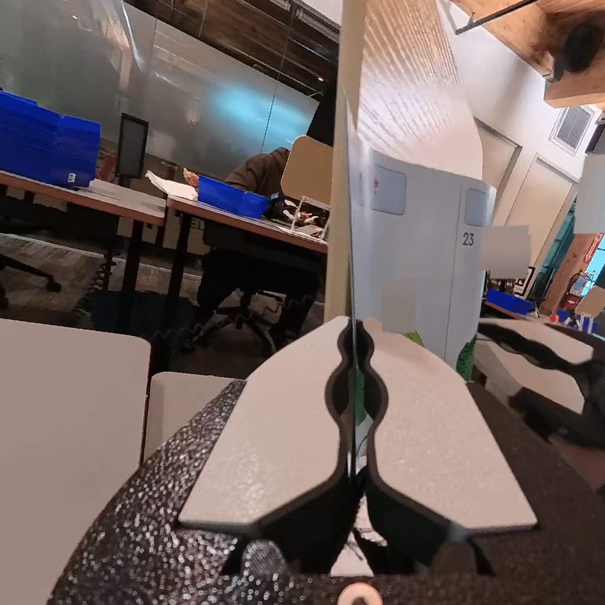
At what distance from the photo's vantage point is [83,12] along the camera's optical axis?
3.120m

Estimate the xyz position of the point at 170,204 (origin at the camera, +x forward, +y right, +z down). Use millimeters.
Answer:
(1472, -449, -335)

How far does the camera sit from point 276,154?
2.349m

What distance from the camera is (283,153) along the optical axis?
93.08 inches

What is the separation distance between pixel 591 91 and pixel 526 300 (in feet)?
8.886

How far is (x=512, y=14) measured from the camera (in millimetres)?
3739

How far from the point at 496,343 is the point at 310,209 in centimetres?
159.0

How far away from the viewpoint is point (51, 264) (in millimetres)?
3026

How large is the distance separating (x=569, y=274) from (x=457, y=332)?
4118 millimetres

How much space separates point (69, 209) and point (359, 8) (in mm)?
1521

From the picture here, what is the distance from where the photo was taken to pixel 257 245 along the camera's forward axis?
1657 mm

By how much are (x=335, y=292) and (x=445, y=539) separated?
9.5 centimetres

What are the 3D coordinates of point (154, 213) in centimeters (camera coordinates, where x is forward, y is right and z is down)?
(157.3, -53.8, -32.3)

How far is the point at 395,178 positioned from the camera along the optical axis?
0.489ft

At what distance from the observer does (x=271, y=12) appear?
11.380ft

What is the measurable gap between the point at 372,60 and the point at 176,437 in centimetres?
14.7

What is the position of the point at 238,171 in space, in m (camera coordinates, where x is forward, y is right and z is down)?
(2.290, -0.332, -0.714)

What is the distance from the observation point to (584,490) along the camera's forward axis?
58 mm
